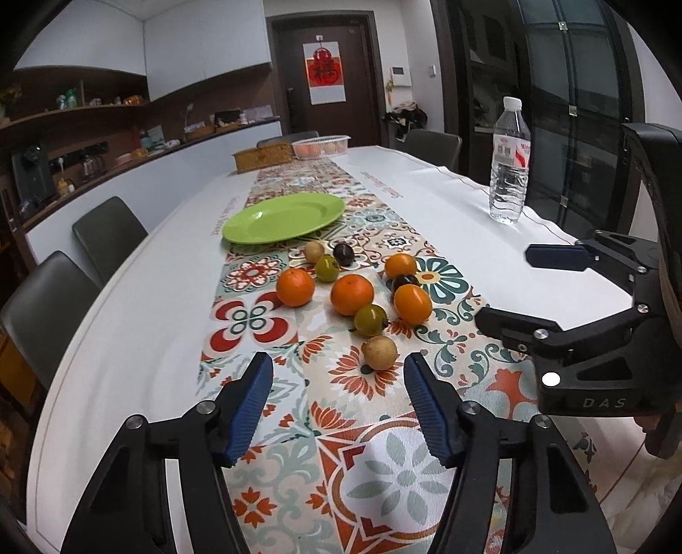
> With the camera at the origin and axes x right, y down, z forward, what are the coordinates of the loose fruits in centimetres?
1.4, 0.5, 23.1
